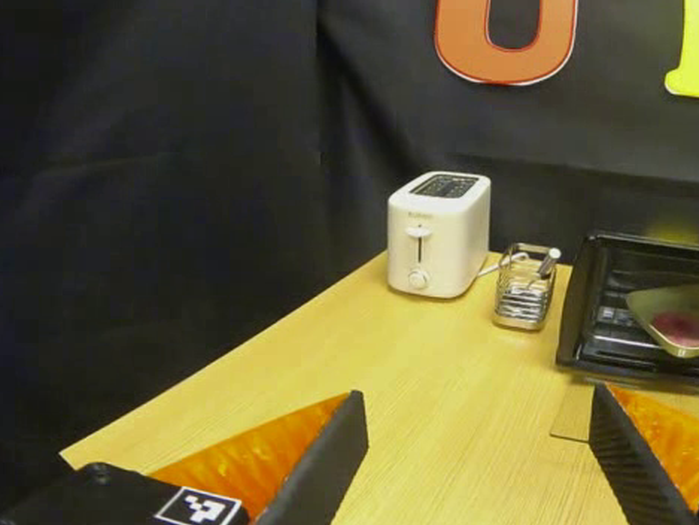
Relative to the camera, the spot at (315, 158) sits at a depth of 93.0 cm.
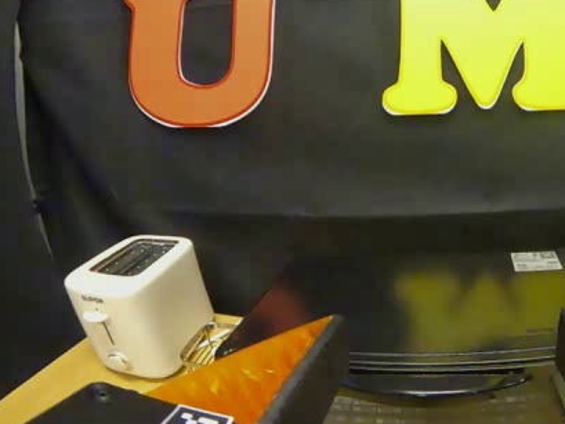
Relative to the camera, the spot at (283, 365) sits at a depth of 12.6 cm.
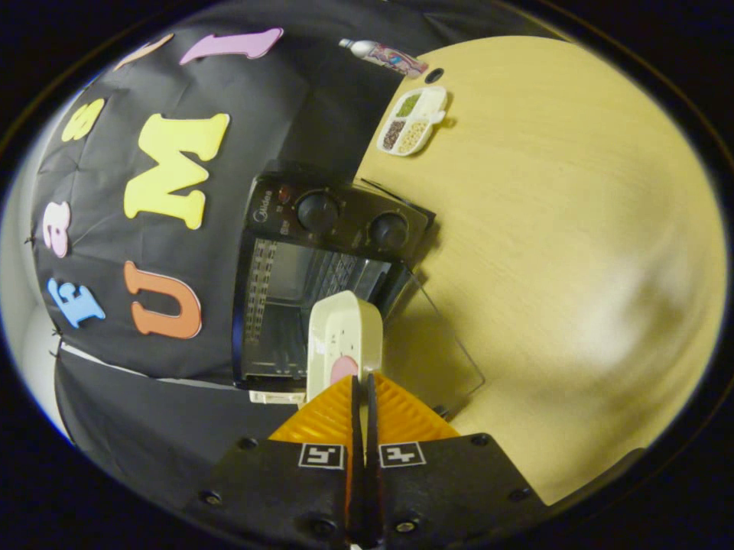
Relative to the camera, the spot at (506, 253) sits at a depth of 19.1 cm.
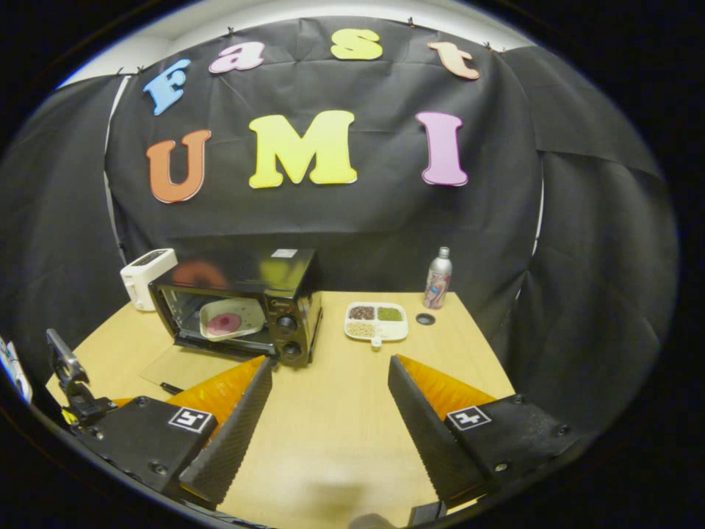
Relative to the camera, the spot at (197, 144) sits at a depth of 64.4 cm.
